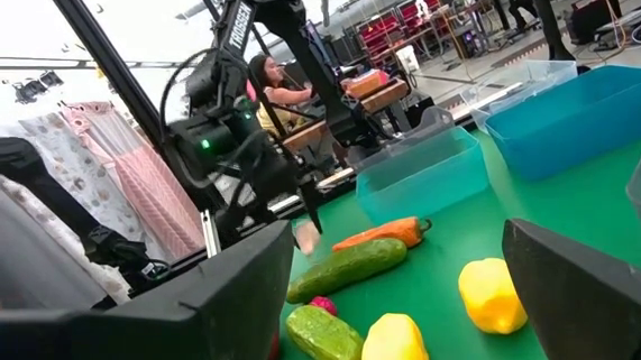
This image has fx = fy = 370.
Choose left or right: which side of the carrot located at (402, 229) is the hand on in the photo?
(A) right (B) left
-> B
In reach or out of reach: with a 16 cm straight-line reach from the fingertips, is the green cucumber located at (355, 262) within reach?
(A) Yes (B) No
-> B
